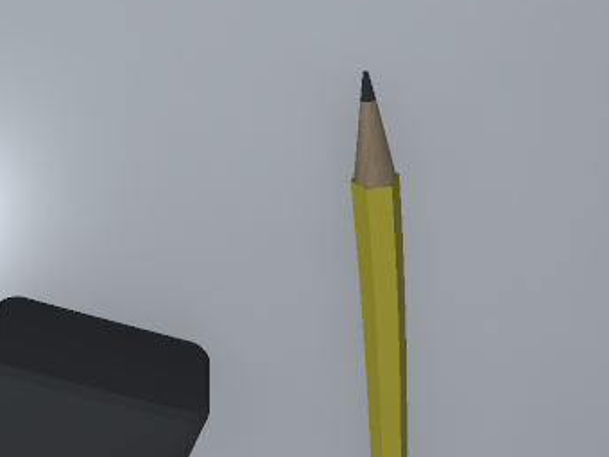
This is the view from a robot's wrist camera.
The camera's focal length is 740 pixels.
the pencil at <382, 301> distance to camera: 11.7 cm
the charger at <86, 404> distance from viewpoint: 10.5 cm
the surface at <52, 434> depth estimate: 10.8 cm
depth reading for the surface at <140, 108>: 10.3 cm
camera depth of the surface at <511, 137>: 11.1 cm
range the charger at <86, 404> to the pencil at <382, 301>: 4.9 cm
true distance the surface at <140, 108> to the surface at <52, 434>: 5.3 cm
